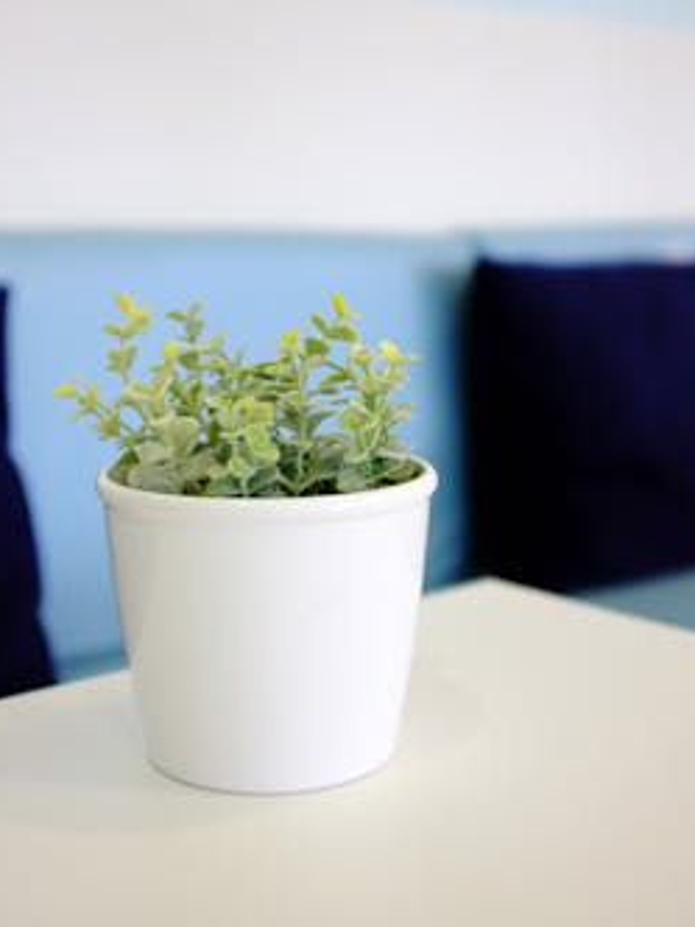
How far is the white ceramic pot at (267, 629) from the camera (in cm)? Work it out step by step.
Endpoints: (97, 483), (437, 483)
Physical size ≈ 16.4 cm
Apparent size = 437 − 97 = 340 px
Focal length ≈ 1230 px
Depth = focal length × physical size ÷ apparent size = 1230 × 16.4 ÷ 340 = 59.3 cm
